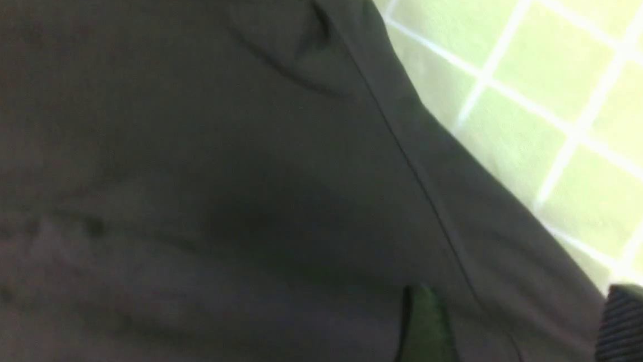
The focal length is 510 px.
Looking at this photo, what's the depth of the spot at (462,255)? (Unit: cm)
around 21.3 centimetres
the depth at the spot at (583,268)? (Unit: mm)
around 215 millimetres
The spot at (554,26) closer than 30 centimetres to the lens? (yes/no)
yes
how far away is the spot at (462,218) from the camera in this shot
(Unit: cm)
around 21.1 centimetres
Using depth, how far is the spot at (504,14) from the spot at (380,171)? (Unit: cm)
around 8.1 centimetres
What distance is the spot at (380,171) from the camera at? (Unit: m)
around 0.209 metres
